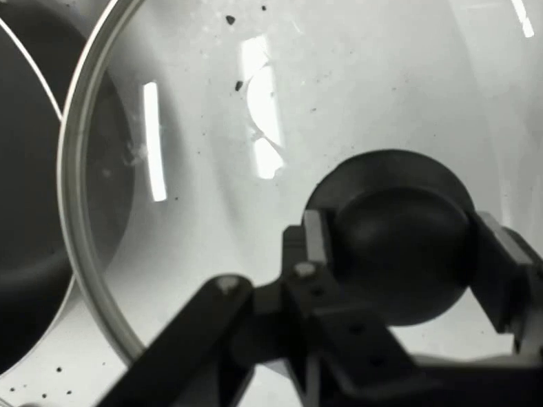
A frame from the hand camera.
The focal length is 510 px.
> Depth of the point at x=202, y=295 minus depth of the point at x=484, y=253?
-3.3 centimeters
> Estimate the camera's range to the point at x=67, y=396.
41.3 centimeters
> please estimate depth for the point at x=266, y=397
37.3 centimeters
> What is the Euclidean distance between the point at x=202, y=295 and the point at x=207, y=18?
23.7 centimeters
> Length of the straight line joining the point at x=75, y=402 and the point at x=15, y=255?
12.9 centimeters
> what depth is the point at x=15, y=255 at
37.8 centimeters
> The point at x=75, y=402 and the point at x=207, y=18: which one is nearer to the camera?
the point at x=207, y=18
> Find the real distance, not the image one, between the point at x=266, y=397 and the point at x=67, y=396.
16.1 centimeters
